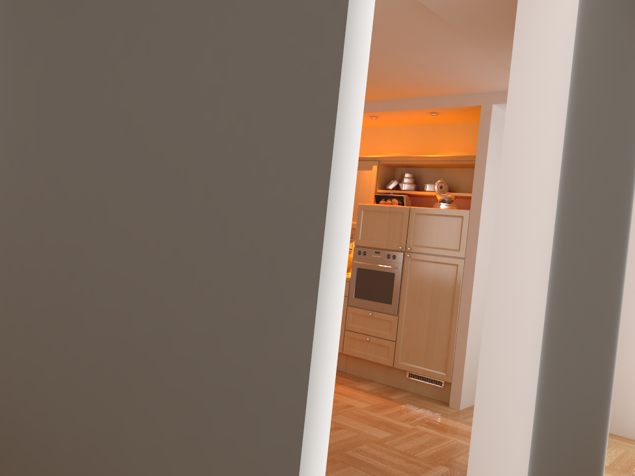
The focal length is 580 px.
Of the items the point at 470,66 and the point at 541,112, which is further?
the point at 470,66

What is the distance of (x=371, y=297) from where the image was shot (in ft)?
18.2

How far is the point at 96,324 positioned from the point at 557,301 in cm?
179

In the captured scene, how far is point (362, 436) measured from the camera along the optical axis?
3.98 meters

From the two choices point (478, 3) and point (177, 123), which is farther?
point (478, 3)

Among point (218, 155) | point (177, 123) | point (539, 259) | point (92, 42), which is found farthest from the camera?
point (539, 259)

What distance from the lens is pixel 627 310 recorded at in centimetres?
463

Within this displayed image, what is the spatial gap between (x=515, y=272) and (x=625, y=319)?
288 centimetres

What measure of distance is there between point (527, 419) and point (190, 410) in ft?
4.55

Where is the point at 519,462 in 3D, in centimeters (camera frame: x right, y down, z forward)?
(81, 89, 229)

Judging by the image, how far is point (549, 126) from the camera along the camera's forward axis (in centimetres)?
230

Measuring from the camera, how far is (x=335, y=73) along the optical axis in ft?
4.41

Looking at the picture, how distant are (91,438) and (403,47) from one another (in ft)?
10.3

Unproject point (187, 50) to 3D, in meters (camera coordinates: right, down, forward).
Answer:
(-0.39, -0.56, 1.72)

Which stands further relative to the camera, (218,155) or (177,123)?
(177,123)

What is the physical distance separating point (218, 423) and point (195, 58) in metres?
1.04

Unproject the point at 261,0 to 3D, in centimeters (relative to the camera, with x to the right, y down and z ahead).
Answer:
(-15, -63, 152)

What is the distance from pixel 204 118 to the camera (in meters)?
1.65

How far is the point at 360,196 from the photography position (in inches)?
237

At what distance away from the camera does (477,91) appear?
4.86 metres

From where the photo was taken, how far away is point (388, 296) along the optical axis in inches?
213

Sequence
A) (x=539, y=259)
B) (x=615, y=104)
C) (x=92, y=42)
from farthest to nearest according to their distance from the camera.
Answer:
1. (x=615, y=104)
2. (x=539, y=259)
3. (x=92, y=42)

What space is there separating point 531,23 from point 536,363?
139 centimetres
